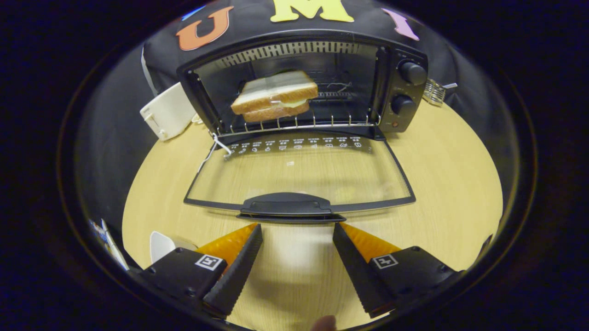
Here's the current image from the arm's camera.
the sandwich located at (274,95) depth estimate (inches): 6
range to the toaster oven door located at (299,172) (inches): 8
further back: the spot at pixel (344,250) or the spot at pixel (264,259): spot at pixel (264,259)
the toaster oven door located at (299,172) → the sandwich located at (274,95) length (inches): 5
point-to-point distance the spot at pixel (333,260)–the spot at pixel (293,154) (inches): 7
